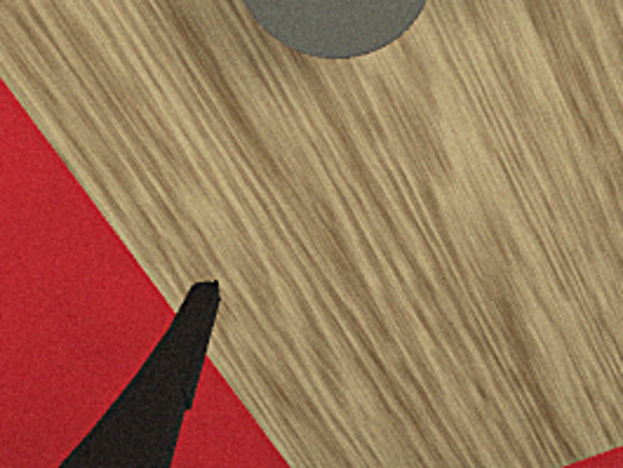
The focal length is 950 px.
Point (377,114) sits 31.2 cm from the camera.
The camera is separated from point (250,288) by 35.3 cm.
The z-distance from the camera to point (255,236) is 34.1 cm.
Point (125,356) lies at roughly 37.3 cm from the camera.
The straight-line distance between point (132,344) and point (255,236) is 6.9 cm.
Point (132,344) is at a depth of 37.0 cm.
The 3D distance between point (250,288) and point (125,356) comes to 5.9 cm.
